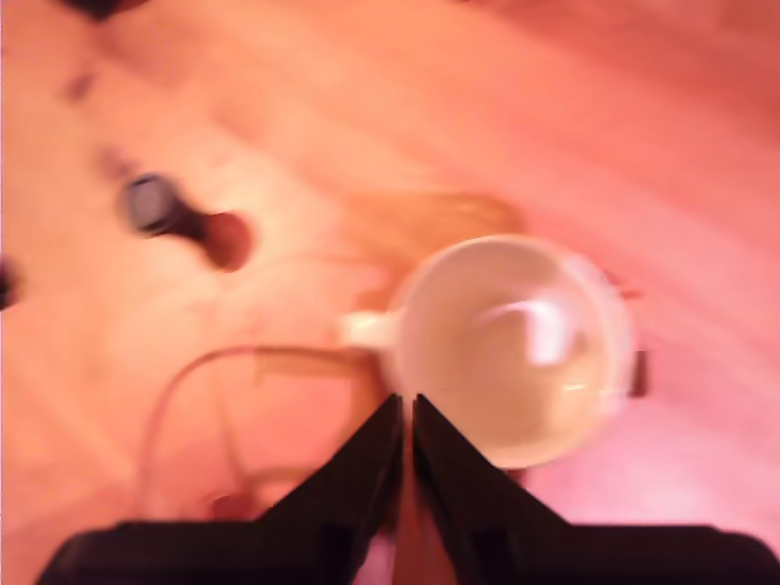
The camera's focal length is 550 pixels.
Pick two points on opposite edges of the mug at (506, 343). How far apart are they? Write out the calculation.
Physical size ≈ 8.2 cm
Edges: (427, 261), (591, 432)
Size in the image = √((591 − 427)² + (432 − 261)²) = 237 px
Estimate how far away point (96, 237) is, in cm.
35.1
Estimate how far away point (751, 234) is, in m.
0.258
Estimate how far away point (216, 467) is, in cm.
30.2
